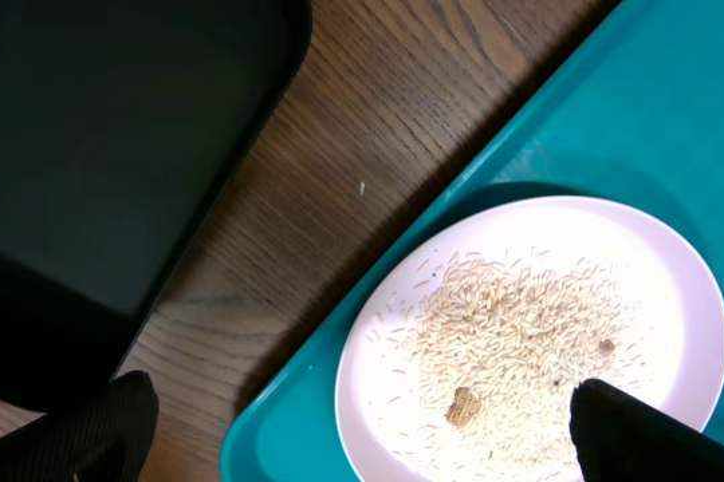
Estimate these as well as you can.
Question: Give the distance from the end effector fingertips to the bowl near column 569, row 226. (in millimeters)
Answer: 135 mm

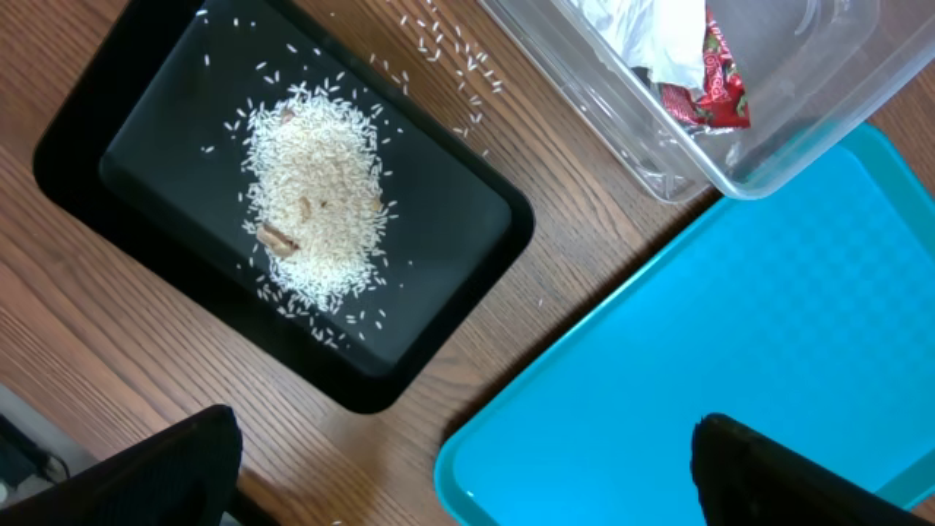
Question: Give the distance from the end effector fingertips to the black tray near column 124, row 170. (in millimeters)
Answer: 343 mm

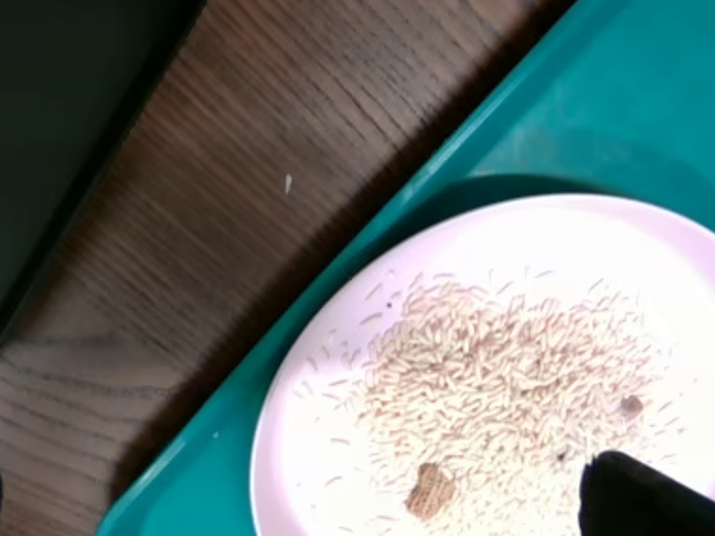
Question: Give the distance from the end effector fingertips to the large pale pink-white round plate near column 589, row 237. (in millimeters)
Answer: 137 mm

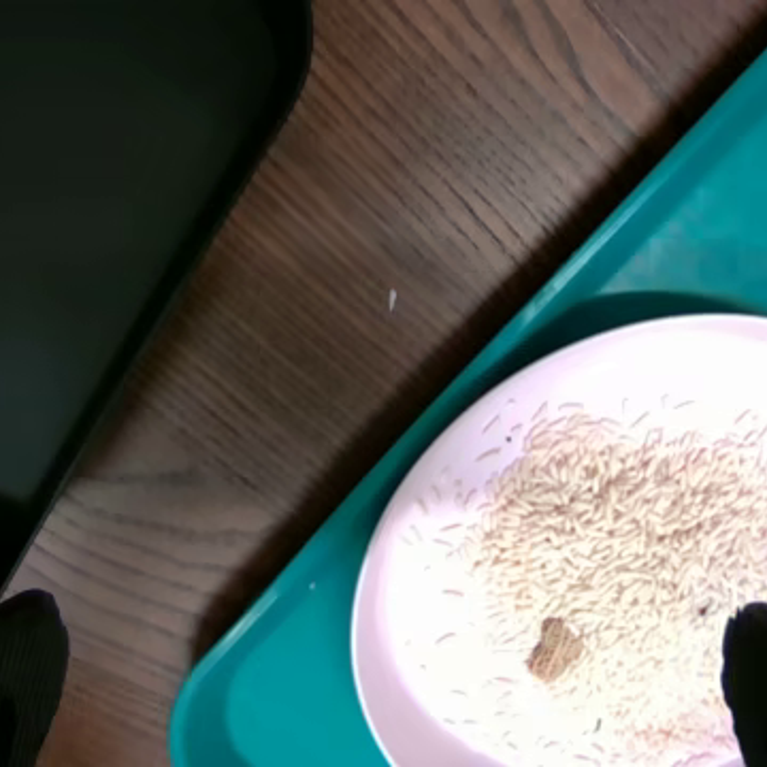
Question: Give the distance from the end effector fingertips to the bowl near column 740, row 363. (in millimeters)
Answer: 138 mm

